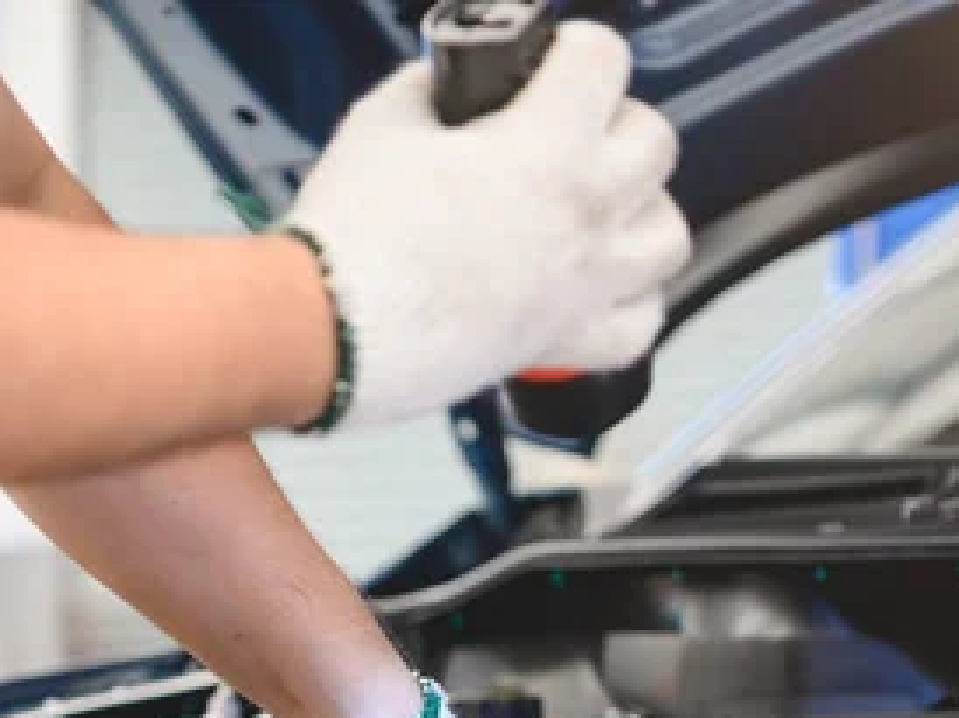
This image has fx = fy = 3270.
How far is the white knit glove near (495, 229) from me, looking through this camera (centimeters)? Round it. 106
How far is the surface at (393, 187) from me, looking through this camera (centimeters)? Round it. 106
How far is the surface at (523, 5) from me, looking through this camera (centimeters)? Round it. 110
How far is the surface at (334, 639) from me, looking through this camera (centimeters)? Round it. 143
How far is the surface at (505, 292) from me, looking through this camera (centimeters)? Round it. 107
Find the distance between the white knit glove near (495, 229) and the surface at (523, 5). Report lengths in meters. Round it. 0.09
